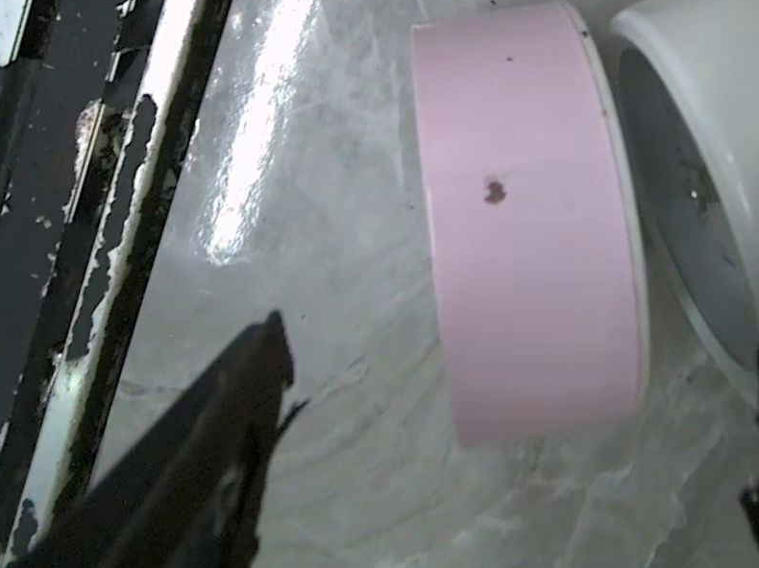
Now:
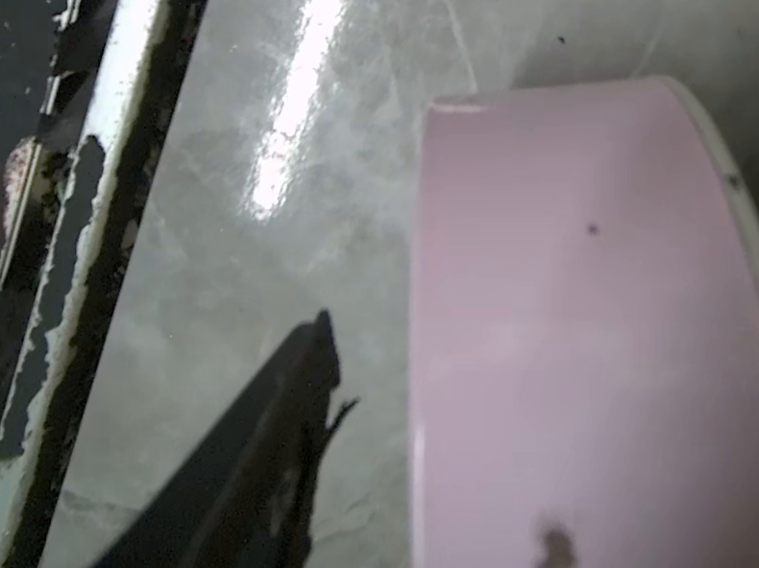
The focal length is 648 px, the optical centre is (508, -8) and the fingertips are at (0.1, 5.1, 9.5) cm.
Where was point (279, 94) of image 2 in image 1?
[291, 54]
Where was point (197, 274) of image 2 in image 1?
[229, 195]
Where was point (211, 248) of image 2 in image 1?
[240, 173]
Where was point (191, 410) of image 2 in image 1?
[225, 301]
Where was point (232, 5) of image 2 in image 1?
out of view
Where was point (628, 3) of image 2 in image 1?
out of view
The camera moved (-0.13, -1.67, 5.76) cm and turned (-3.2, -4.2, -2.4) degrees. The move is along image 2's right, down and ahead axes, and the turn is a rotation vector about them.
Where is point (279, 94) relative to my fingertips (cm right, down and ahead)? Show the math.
Same point in image 1: (291, 54)
Lens distortion: small
With the camera's turn undone = (291, 54) rotated by (3.2, 4.2, 2.4) degrees = (342, 9)
Disparity in y = 9 - 94 = -85 px
Pixels from centre = 9 - (-8) = 17 px
Depth = (focal length · move down - pixels from centre · move ahead) / disparity = (648 · (-1.67) - 17 · 5.76) / (-85) = (-1082.16 - 97.92) / (-85) = -1180.08 / (-85) = 13.9 cm
Right of the camera ≈ -4.9 cm
Down from the camera ≈ 2.0 cm
From the fingertips = (right, down, depth) - fingertips = (-4.9, 2.0, 13.9) - (0.1, 5.1, 9.5) = (-5.0, -3.1, 4.4) cm
Would the fingertips close on that exact spot? no
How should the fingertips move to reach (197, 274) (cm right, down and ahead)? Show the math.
Same point in image 1: (229, 195)
Lens distortion: small
With the camera's turn undone = (229, 195) rotated by (3.2, 4.2, 2.4) degrees = (280, 140)
Disparity in y = 140 - 274 = -134 px
Pixels from centre = 140 - (-8) = 148 px
Depth = (focal length · move down - pixels from centre · move ahead) / disparity = (648 · (-1.67) - 148 · 5.76) / (-134) = (-1082.16 - 852.48) / (-134) = -1934.64 / (-134) = 14.4 cm
Right of the camera ≈ -6.9 cm
Down from the camera ≈ 5.9 cm
From the fingertips = (right, down, depth) - fingertips = (-6.9, 5.9, 14.4) - (0.1, 5.1, 9.5) = (-7.0, 0.8, 4.9) cm
Would the fingertips close on that exact spot? no
